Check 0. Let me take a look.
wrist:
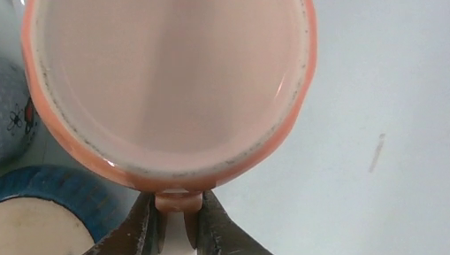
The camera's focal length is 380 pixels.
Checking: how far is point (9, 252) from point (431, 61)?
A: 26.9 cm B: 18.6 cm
A

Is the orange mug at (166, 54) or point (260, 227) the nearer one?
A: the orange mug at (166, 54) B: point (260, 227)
A

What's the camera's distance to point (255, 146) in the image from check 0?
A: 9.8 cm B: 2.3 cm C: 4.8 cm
A

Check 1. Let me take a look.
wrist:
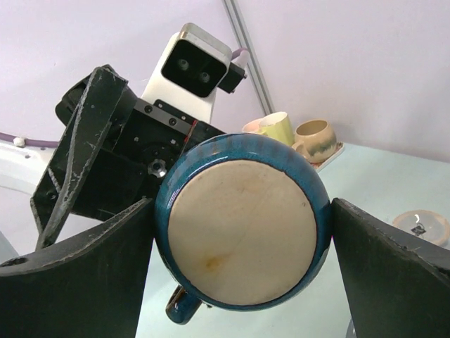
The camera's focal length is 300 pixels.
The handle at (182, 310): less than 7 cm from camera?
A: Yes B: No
B

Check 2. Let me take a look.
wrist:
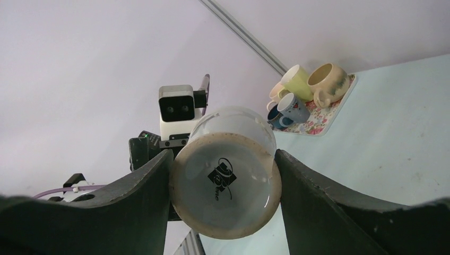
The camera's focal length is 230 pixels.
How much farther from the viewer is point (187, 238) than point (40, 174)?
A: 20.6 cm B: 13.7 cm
B

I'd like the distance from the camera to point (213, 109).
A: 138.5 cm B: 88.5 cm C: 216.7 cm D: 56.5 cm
B

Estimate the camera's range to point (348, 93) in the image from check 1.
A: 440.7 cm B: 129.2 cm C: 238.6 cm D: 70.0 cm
D

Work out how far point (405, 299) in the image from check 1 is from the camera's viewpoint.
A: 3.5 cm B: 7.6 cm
B

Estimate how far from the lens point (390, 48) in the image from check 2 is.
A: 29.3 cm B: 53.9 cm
B

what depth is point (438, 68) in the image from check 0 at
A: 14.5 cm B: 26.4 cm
B

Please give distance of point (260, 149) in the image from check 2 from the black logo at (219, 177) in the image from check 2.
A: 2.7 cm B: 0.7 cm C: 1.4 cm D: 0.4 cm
A

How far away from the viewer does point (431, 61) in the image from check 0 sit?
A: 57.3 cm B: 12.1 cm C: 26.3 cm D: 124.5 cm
C

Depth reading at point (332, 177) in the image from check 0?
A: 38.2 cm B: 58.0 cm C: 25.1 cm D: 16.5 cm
C

